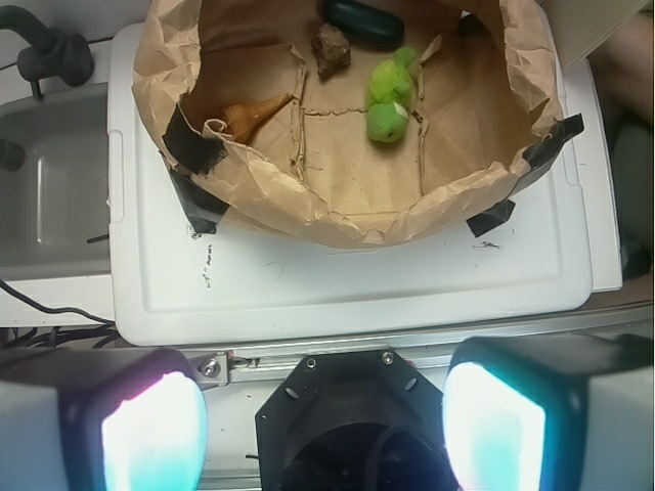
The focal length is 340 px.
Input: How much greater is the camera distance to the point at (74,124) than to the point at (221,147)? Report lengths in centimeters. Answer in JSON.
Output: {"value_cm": 13.8}
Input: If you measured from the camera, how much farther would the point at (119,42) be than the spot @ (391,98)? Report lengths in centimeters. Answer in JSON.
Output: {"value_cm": 4.0}
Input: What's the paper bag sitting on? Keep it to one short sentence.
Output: It's on a white plastic lid or board next to a grey sink.
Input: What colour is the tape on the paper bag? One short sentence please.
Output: The tape on the paper bag is black.
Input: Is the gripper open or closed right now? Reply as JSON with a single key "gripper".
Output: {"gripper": "open"}
